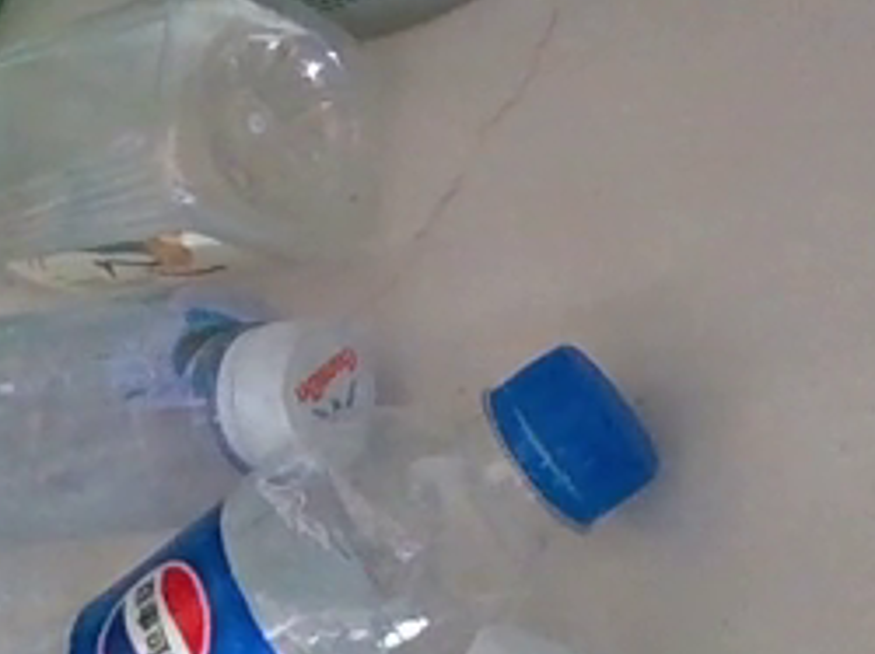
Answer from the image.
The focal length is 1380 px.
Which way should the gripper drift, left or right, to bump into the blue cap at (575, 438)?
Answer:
right
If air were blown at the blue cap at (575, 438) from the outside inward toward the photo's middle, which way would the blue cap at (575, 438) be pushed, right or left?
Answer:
left
